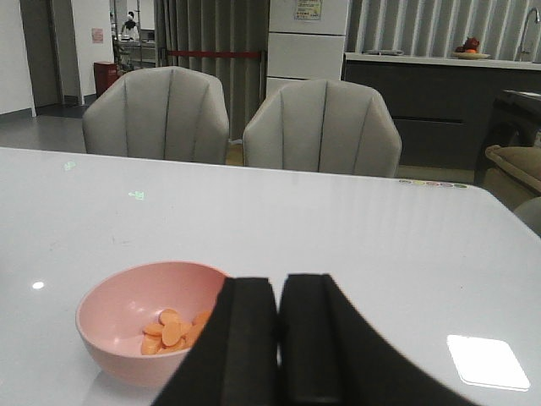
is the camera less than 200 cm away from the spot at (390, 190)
yes
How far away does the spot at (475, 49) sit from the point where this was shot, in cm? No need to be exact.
309 cm
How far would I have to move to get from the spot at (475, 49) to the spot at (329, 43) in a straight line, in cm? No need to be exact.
109 cm
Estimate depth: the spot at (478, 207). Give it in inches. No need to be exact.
30 in
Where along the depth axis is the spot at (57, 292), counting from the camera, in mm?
460 mm
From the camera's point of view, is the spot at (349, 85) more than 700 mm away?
yes
